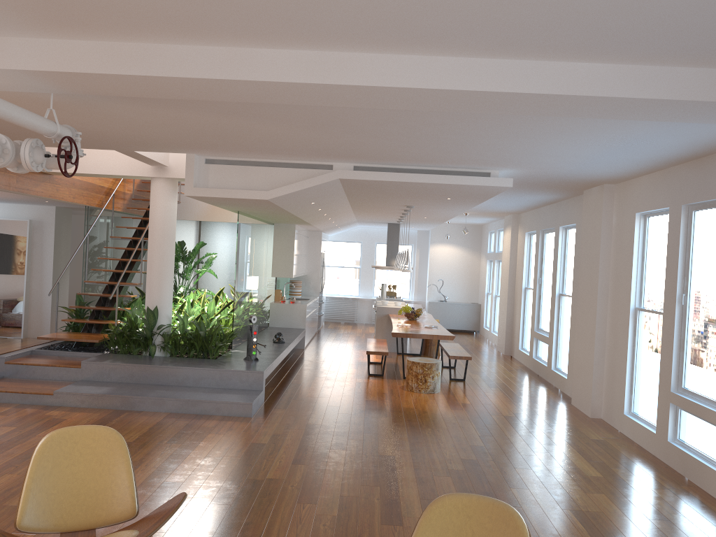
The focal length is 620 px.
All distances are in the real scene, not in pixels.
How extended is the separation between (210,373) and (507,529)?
16.7 ft

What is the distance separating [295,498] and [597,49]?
11.1 ft

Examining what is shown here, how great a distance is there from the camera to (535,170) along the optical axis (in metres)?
6.39

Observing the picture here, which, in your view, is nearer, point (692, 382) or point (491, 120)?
point (491, 120)

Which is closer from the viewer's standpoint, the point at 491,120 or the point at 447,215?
the point at 491,120

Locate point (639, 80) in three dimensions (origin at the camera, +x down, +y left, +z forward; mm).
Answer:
(-995, -1486, 3273)

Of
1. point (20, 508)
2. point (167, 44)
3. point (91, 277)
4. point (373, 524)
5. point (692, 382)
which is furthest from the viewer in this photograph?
point (91, 277)

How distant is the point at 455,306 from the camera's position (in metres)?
15.4

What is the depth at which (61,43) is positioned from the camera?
11.0 feet

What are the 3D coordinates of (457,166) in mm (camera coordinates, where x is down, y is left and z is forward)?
(-1054, -1033, 6427)

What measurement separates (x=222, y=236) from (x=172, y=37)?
898 cm

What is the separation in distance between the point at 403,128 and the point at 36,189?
17.0 feet

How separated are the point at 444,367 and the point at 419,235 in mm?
6630

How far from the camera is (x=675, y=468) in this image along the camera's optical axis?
541 cm

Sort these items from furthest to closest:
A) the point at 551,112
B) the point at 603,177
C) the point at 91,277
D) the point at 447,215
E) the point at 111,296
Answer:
1. the point at 447,215
2. the point at 91,277
3. the point at 111,296
4. the point at 603,177
5. the point at 551,112

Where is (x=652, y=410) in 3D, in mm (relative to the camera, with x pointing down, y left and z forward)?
(1390, -2886, 6087)

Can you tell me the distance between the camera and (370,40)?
3108mm

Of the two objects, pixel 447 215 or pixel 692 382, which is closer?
pixel 692 382

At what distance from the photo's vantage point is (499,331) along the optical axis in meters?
12.4

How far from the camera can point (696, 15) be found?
2606mm

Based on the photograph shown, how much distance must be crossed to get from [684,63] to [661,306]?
3462 mm

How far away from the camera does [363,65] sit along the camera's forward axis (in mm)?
3309

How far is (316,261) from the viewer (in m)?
13.8
